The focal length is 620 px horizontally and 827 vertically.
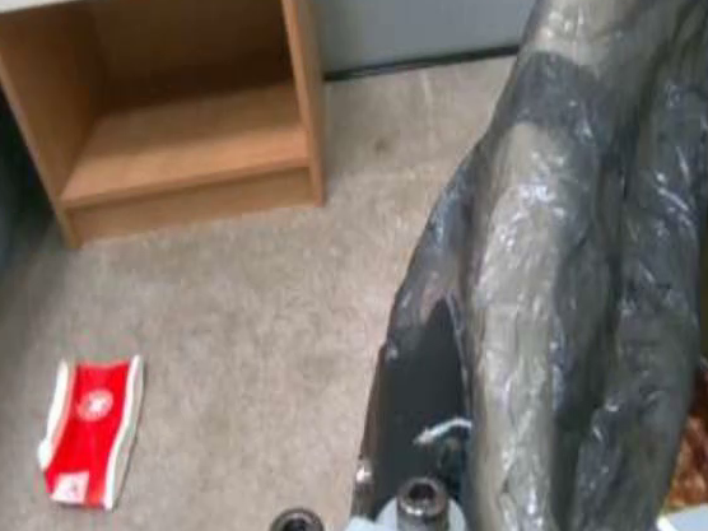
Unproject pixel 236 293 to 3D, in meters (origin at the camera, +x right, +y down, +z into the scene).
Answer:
(-0.158, 0.030, 0.859)

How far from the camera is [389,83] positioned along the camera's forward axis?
1166mm

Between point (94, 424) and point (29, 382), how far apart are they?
5.56 inches

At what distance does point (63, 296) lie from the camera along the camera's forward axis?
0.908 m

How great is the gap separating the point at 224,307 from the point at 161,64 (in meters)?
0.485

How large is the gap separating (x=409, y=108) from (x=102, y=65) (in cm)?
53.6

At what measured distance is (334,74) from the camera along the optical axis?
119.6 centimetres

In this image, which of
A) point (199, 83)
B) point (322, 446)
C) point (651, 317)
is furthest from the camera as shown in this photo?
point (199, 83)

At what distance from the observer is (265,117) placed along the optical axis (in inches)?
39.83

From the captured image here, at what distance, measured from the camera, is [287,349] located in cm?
77.7

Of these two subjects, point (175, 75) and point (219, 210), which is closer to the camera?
point (219, 210)

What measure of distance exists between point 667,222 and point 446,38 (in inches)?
42.75

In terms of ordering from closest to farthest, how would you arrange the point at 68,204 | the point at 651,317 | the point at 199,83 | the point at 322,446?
the point at 651,317, the point at 322,446, the point at 68,204, the point at 199,83

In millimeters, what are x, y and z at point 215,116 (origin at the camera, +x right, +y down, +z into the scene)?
(-219, -177, 1037)

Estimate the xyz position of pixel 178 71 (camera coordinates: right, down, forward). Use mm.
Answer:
(-307, -253, 1150)

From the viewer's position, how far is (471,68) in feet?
3.815

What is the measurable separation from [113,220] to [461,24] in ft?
2.120

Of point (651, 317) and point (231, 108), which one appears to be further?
point (231, 108)

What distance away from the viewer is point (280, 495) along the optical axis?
640mm

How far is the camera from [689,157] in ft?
0.437

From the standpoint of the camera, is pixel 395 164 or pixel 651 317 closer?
pixel 651 317

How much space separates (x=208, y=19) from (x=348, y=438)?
0.700m

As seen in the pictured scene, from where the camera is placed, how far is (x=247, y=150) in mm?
959
